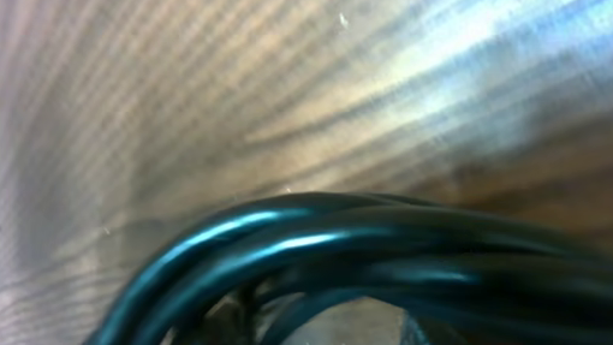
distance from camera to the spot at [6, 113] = 21 centimeters
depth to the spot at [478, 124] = 8 centimeters
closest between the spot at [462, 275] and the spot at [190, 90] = the spot at [462, 275]
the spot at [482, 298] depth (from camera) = 7 centimeters
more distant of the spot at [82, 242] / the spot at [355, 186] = the spot at [82, 242]
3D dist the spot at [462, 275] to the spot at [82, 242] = 17 centimeters
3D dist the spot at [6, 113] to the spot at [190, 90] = 14 centimeters
